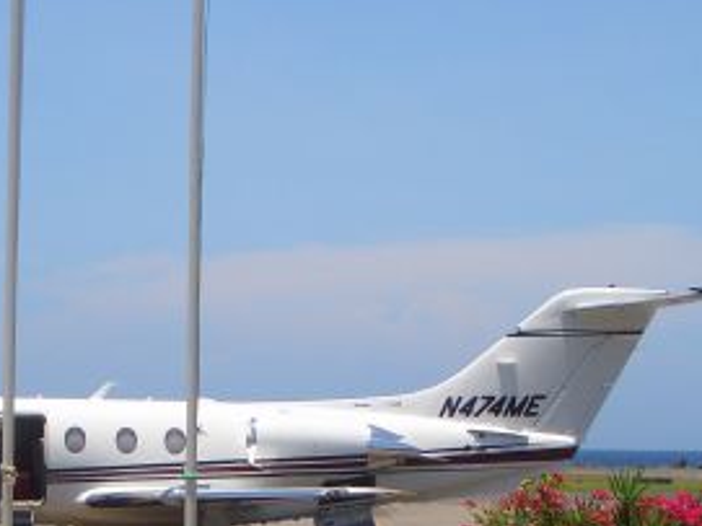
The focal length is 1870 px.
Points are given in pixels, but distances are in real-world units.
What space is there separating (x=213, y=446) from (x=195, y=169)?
57.7ft

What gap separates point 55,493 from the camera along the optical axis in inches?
1133

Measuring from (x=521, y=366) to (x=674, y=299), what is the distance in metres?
2.97

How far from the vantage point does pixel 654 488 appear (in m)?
18.7

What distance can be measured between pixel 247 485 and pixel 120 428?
2193mm

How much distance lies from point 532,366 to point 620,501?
12.0 meters

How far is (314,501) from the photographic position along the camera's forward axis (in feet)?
92.7

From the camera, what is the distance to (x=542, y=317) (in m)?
29.9

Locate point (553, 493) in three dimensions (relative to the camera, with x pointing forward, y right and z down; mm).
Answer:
(18129, 1951, 2230)

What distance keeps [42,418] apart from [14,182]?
17081mm

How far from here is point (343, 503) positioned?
28.2 metres

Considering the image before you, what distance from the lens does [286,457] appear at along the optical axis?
29442mm

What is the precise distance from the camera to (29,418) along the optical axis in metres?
28.7

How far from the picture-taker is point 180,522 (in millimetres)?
29096

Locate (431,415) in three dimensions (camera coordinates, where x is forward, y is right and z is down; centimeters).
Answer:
(3037, 130, 248)

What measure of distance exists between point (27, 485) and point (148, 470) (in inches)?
101

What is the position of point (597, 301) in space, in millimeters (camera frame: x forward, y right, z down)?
(29443, 3828, 614)

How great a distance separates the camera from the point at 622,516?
17.8 meters
